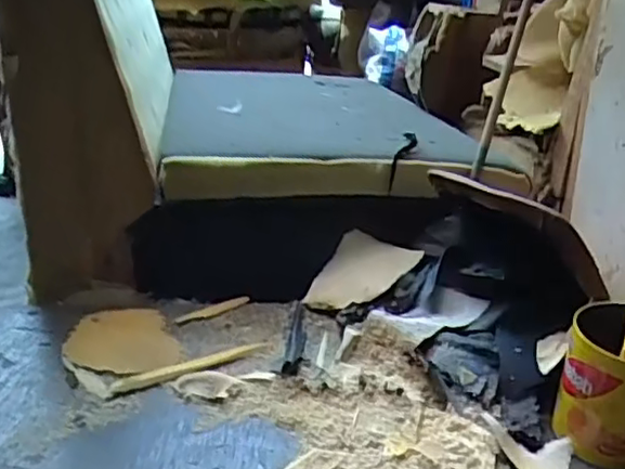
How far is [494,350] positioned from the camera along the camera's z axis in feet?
3.111

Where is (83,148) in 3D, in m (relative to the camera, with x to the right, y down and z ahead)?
(-0.358, -0.134, 1.109)

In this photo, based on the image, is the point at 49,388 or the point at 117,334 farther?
the point at 117,334

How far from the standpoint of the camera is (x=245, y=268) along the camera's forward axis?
128.5 centimetres

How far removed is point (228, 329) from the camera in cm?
106.7

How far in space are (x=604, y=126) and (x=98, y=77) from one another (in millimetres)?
774

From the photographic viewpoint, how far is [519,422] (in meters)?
0.871

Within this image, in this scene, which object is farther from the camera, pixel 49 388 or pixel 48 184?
pixel 48 184

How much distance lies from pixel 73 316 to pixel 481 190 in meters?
0.649

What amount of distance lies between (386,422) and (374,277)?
0.363 meters

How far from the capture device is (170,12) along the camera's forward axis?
2.190 meters

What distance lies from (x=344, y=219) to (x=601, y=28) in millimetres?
543

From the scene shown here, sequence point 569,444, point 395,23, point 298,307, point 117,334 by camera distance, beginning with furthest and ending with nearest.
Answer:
point 395,23 > point 298,307 > point 117,334 > point 569,444

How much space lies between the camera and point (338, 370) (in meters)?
0.965

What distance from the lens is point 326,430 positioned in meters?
0.846

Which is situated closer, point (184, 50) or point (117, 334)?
point (117, 334)

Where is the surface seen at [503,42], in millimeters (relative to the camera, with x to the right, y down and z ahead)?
(441, -444, 1564)

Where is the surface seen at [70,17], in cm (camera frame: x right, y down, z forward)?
(-34.5, -31.1, 101.8)

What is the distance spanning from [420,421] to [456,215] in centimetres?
45.4

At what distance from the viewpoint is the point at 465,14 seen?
164.7cm

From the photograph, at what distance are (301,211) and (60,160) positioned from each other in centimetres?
40.1

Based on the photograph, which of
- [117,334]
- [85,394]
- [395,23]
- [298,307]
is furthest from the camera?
[395,23]

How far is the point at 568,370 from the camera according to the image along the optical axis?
0.814 m
